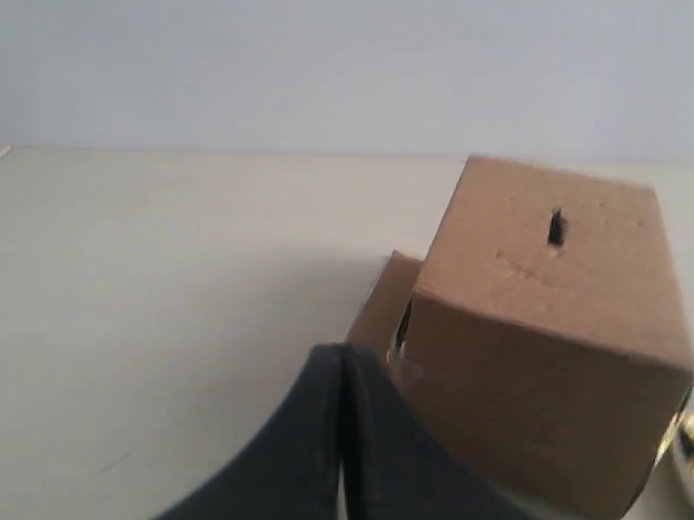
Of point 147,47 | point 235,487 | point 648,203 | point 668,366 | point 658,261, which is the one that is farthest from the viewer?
point 147,47

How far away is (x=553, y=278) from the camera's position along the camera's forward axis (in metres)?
0.302

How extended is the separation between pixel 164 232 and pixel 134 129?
204mm

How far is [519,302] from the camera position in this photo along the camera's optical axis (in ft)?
0.929

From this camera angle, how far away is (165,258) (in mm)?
492

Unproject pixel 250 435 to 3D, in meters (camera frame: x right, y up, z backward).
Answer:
(-0.059, -0.107, -0.341)

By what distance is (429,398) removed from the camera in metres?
0.310

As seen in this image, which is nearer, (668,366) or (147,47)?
(668,366)

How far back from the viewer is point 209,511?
0.061 meters

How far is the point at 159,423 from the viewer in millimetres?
345

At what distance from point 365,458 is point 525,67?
0.643m

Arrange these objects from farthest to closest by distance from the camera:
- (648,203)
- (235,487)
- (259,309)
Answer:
1. (259,309)
2. (648,203)
3. (235,487)

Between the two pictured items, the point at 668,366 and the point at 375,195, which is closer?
the point at 668,366

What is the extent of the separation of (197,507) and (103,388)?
13.45 inches

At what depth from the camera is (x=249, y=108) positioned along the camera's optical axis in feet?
2.126

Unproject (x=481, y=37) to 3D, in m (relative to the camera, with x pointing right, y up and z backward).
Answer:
(0.150, 0.250, -0.609)

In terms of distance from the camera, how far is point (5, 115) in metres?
0.643

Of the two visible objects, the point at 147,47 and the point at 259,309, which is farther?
the point at 147,47

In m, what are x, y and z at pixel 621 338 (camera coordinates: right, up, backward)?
(0.129, -0.037, -0.264)

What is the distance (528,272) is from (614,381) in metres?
0.069

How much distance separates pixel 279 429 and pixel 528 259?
0.261 metres

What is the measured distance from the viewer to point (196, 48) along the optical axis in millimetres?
603

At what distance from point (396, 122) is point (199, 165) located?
245mm
